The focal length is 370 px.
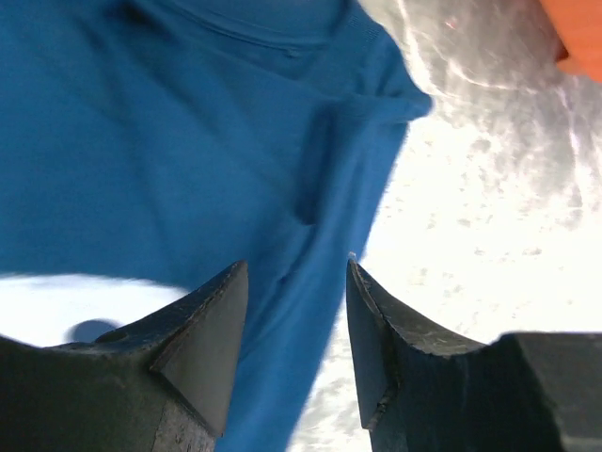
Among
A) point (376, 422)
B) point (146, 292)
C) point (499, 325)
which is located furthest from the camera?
point (499, 325)

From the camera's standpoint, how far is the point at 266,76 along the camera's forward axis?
0.20 meters

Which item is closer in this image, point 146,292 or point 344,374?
point 146,292

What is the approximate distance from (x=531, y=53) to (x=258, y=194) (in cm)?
21.9

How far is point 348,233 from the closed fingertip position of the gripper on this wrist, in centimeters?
7.4

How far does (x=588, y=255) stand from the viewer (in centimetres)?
35.4

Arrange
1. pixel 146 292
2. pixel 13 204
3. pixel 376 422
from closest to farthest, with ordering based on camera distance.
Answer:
1. pixel 376 422
2. pixel 13 204
3. pixel 146 292

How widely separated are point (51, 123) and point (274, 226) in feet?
0.39

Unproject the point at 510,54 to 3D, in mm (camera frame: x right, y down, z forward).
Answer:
(139, -117, 252)

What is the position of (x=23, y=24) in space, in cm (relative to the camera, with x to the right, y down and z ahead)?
(-12.0, -8.4, 15.5)

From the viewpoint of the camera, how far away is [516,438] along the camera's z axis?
1.28 inches

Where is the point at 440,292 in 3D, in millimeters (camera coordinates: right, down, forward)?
(107, 55, 299)

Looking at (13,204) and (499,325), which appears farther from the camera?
(499,325)

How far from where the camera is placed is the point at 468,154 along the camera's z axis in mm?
266

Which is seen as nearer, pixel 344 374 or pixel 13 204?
pixel 13 204

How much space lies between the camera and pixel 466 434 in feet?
0.14

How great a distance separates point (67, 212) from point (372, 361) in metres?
0.17

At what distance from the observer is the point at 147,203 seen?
19.1cm

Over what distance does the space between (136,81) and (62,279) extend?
109 mm

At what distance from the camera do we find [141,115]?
17.6 centimetres

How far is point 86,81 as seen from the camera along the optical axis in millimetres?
168

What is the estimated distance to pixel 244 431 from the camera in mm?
264

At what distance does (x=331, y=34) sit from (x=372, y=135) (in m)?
0.06

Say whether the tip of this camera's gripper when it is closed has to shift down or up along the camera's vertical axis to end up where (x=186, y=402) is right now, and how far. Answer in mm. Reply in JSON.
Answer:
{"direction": "down", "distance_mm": 19}

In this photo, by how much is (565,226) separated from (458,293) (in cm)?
12.2

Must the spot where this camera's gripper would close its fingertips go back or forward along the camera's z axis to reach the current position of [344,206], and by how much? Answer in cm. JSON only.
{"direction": "forward", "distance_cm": 5.7}

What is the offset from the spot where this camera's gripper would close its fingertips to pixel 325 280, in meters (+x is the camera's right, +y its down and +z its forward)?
(0.017, 0.018, 0.089)
